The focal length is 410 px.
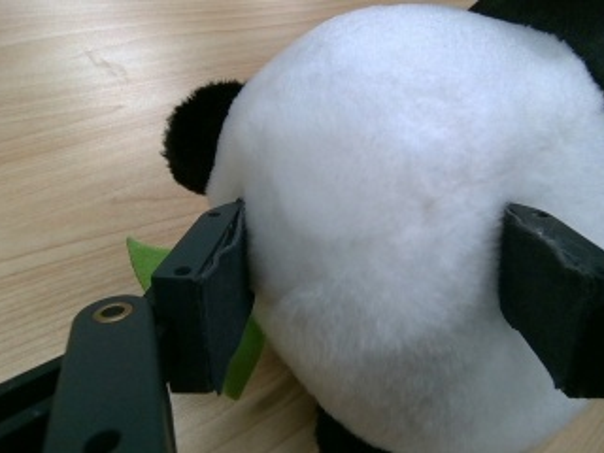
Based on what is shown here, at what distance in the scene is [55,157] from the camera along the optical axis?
185mm

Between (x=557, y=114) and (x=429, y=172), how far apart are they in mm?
42

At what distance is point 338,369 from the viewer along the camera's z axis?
106 mm

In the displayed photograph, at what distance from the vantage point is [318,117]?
0.108 metres

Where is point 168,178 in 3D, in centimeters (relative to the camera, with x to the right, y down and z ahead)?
(-6.0, -2.2, 19.0)

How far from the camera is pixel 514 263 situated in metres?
0.082

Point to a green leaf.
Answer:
(146, 261)

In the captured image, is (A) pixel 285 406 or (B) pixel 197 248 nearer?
(B) pixel 197 248

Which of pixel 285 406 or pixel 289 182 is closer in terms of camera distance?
pixel 289 182

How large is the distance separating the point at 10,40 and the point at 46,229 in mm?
130

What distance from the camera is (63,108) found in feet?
0.667

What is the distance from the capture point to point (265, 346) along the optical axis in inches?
5.95

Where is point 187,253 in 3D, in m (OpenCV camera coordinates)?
(-0.021, 0.005, 0.079)

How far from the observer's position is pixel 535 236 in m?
0.074

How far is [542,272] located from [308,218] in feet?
0.180

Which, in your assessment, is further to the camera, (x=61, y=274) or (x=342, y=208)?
(x=61, y=274)

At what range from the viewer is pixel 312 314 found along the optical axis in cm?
10.7

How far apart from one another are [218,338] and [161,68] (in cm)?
20.3
